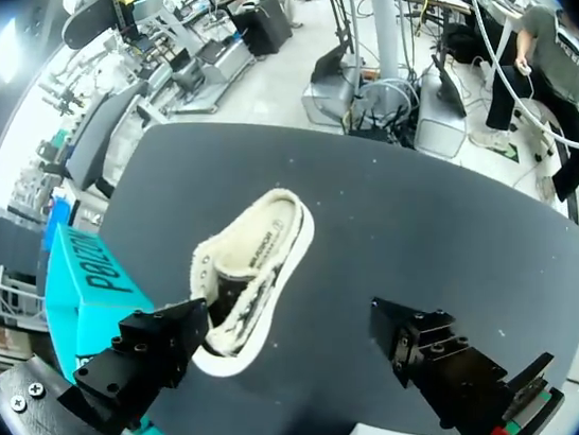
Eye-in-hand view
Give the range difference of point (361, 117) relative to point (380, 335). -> It's 858 mm farther away.
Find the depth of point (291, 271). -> I'd say 278 mm.
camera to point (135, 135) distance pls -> About 2058 mm.
